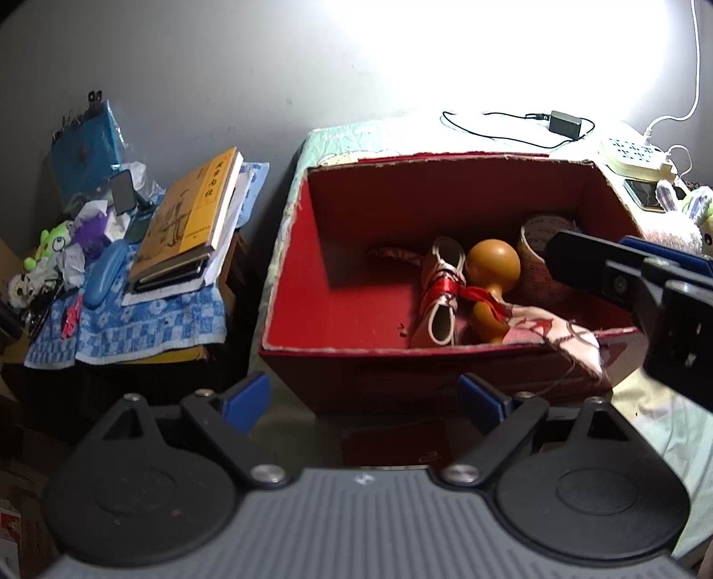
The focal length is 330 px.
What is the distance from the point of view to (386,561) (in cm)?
3.7

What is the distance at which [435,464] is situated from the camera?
0.685ft

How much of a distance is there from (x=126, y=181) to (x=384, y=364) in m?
0.635

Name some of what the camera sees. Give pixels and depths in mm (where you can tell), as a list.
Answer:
- red box (357, 250): 370 mm
- wooden gourd (490, 285)
- ribbon-tied roll (439, 303): 280 mm

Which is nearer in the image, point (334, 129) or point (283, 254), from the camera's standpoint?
point (283, 254)

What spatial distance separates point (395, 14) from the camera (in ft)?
1.391

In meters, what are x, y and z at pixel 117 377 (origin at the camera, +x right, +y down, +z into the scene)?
(-0.785, 0.262, 0.803)

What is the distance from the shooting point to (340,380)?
0.207 metres

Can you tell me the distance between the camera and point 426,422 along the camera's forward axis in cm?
22.9

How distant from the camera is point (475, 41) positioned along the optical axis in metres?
0.457

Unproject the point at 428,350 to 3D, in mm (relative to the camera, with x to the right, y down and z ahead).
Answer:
(33, 30, 173)

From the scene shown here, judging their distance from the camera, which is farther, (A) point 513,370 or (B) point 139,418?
(A) point 513,370

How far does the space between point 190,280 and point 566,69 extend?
79.8 cm

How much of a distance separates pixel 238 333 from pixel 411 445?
49.8 centimetres

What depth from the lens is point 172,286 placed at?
426mm

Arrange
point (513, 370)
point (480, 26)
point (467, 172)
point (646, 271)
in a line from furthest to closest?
point (480, 26), point (467, 172), point (513, 370), point (646, 271)

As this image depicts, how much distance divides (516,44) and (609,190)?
443 millimetres

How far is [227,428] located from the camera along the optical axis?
0.244 feet
